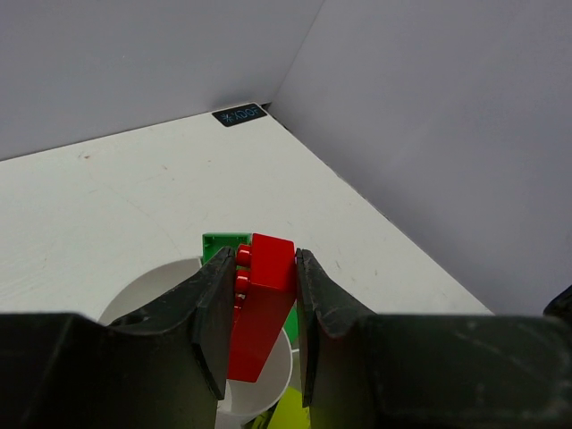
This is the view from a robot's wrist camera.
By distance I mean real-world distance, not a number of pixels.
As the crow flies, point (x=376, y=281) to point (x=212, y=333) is 39cm.
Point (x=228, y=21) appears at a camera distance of 42cm.
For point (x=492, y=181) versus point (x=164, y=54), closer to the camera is point (x=164, y=54).
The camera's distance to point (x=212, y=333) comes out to 9cm.
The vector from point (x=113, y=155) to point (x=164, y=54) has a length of 12cm.
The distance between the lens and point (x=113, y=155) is 39cm.
